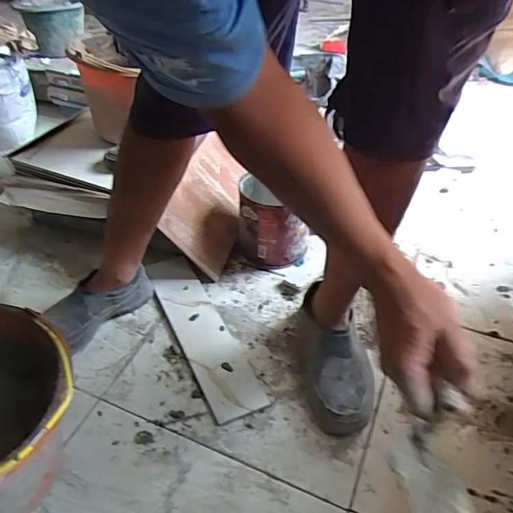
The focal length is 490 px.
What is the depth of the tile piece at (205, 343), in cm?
87.6
